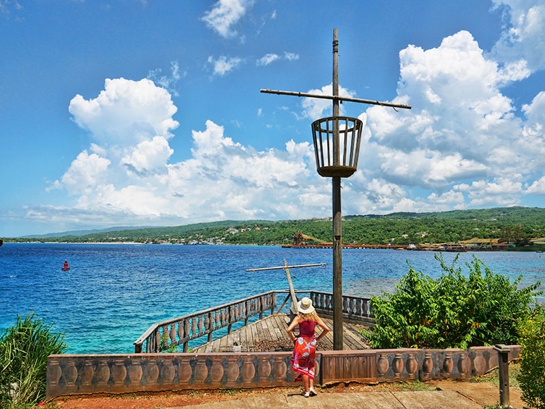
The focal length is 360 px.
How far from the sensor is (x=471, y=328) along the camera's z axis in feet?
25.1

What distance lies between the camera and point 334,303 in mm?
7711

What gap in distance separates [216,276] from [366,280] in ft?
83.1

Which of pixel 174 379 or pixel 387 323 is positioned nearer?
pixel 174 379

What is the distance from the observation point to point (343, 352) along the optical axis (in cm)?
653

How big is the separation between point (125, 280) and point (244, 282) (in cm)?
1951

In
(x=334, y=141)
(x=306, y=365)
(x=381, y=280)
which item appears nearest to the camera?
(x=306, y=365)

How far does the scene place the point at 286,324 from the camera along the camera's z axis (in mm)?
14570

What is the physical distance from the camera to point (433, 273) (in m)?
63.9

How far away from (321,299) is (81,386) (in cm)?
1117

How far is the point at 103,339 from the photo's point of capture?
23.5 metres

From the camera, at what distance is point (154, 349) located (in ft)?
31.6

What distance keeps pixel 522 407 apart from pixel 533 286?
3.92 m

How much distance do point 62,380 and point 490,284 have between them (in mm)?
8919

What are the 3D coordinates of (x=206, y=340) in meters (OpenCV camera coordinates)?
(-4.17, 8.55, 22.36)

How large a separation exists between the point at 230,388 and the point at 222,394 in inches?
6.5

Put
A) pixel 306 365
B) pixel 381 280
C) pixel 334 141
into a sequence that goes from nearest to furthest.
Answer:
1. pixel 306 365
2. pixel 334 141
3. pixel 381 280

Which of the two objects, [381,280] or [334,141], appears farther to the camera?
[381,280]

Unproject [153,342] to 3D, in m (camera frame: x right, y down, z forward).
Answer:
(-3.17, 3.69, 9.52)

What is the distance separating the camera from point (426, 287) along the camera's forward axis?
820 centimetres

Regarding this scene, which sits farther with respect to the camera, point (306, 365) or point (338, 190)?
point (338, 190)

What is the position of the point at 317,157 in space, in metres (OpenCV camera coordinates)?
(0.97, -1.01, 7.65)

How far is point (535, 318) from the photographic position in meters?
5.27
